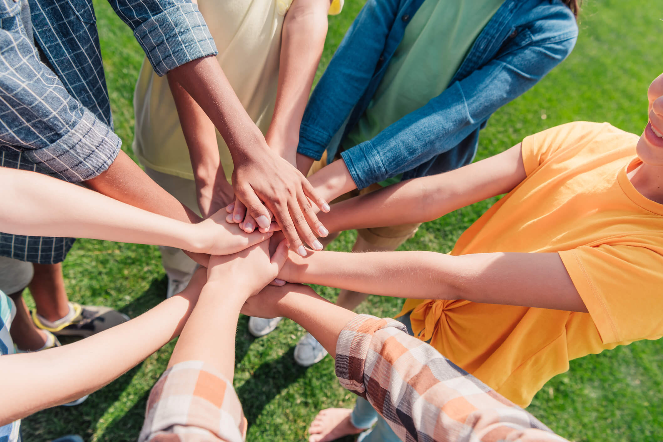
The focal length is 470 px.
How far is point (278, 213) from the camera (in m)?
0.66
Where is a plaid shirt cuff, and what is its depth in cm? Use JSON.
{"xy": [79, 151], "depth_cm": 54.6}
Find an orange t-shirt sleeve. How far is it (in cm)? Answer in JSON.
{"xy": [553, 142], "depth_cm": 65.9}
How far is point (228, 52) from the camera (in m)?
0.70
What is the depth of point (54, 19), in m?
0.56
